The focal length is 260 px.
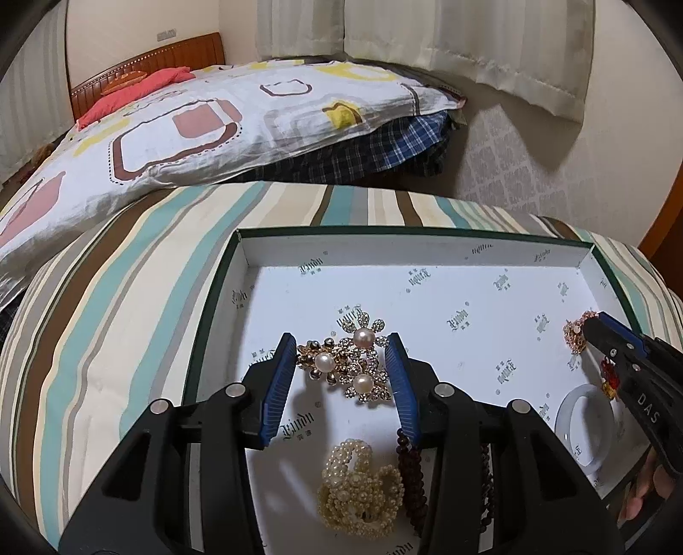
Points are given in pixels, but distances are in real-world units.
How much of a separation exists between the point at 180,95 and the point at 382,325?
2.874 ft

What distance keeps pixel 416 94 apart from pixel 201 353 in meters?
0.727

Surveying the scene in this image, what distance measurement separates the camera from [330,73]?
589mm

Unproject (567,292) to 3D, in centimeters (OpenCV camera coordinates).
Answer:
(20.9, 1.6, 17.7)

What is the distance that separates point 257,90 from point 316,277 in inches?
21.39

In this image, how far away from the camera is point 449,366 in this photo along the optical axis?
0.141m

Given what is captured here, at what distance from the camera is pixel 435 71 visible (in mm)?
543

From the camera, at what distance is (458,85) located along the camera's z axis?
1.995 feet

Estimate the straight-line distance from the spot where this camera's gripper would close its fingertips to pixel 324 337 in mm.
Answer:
25

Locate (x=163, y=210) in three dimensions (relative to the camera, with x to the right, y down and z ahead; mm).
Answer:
(-209, -76, 251)

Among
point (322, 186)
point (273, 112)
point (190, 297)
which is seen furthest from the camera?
point (273, 112)

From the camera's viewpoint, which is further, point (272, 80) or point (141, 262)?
point (272, 80)

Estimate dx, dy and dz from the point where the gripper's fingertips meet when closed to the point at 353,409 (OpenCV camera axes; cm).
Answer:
(0.6, 3.6, -0.5)

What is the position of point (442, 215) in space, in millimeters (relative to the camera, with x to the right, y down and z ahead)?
(107, -64, 260)

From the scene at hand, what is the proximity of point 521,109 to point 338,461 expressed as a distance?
869mm

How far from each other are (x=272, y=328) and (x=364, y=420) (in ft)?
0.252

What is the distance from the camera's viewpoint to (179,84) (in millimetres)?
936

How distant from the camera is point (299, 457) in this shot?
108 millimetres

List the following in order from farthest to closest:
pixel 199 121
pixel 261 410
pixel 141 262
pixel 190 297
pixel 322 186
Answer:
pixel 199 121 → pixel 322 186 → pixel 141 262 → pixel 190 297 → pixel 261 410

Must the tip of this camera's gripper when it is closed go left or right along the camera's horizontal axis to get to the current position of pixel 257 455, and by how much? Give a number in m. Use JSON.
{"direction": "left", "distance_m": 0.043}

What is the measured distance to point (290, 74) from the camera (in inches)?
22.31

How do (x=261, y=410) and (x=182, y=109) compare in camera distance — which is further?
(x=182, y=109)

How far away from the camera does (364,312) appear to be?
6.49 inches

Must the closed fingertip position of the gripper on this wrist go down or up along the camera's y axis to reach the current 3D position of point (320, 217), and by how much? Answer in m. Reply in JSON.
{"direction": "up", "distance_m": 0.091}

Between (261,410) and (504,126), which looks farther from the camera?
(504,126)

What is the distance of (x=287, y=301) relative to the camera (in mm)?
168

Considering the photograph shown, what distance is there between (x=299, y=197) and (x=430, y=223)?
0.142 meters
